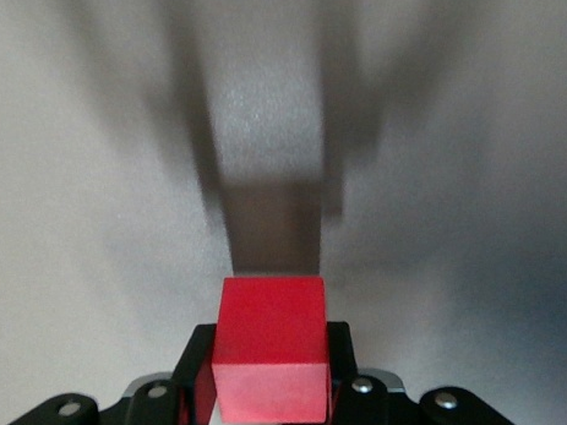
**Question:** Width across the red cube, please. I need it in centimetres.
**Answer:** roughly 3.5 cm

